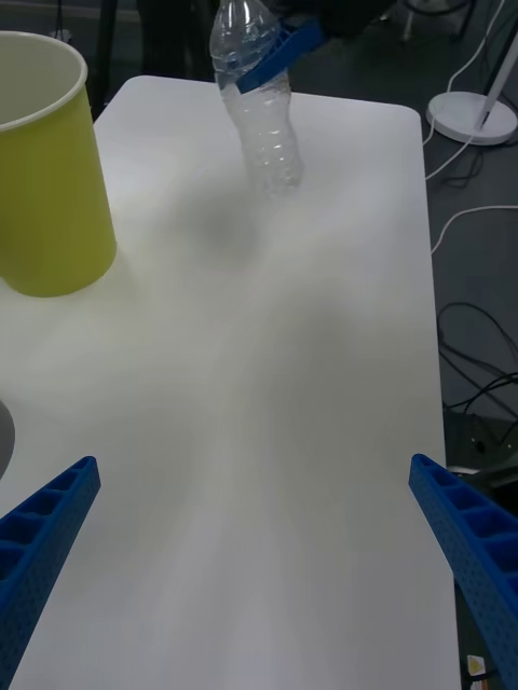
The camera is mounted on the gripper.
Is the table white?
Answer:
Yes, it's white.
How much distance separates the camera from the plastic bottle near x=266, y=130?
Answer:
41.0 cm
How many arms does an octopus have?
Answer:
An octopus has eight arms.
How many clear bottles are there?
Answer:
There is one clear bottle.
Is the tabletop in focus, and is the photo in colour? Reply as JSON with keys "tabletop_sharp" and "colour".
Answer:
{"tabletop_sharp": true, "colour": true}
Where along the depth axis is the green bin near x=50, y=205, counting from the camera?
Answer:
44.0 cm
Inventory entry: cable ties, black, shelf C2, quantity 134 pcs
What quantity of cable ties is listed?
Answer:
134 pcs
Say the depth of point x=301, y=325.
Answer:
51.7 cm
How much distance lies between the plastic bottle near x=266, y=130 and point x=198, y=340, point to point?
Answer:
23.8 cm
